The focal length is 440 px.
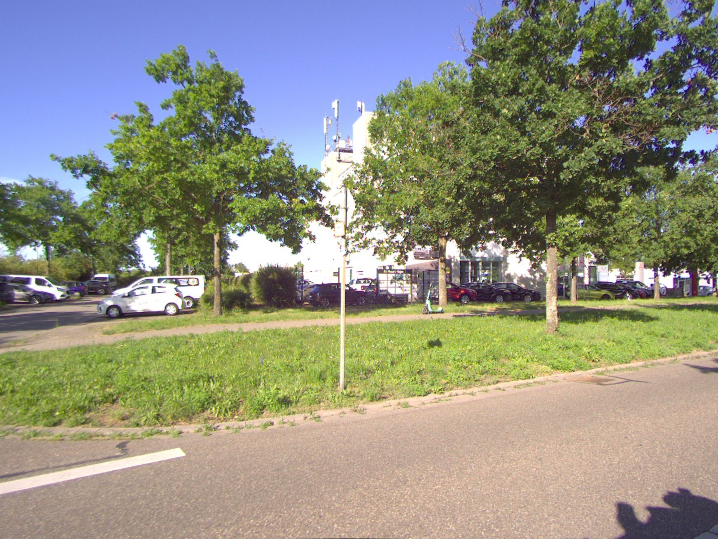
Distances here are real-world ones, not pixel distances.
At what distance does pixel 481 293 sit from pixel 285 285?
58.9 feet

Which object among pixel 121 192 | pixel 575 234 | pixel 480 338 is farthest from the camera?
pixel 575 234

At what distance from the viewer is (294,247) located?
18.3m

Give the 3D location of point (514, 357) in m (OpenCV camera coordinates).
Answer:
(2.73, 1.48, 7.77)

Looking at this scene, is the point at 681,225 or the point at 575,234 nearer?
the point at 681,225

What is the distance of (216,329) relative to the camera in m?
11.7

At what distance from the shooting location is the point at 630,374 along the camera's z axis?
7473mm

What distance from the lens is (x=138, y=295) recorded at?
2042 centimetres

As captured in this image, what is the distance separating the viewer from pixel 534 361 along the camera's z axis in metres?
8.12

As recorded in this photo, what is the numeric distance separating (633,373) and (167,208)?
15636 millimetres

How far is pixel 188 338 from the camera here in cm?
1043

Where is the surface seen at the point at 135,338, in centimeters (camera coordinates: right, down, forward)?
(-531, 157, 1041)

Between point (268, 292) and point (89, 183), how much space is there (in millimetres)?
9252

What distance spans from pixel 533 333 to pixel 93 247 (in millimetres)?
41999

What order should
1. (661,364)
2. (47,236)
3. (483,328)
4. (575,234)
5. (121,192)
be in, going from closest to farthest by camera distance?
(661,364) → (483,328) → (121,192) → (575,234) → (47,236)

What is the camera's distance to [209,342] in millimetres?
9807

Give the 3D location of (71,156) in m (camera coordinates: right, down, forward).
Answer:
(-9.14, -3.43, 13.94)

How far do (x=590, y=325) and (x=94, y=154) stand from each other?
17.2 m

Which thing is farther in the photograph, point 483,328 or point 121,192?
point 121,192

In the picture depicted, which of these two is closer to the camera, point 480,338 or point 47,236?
point 480,338

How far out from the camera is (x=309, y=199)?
51.3 ft

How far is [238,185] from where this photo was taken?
1581 centimetres

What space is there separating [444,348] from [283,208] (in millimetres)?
8417
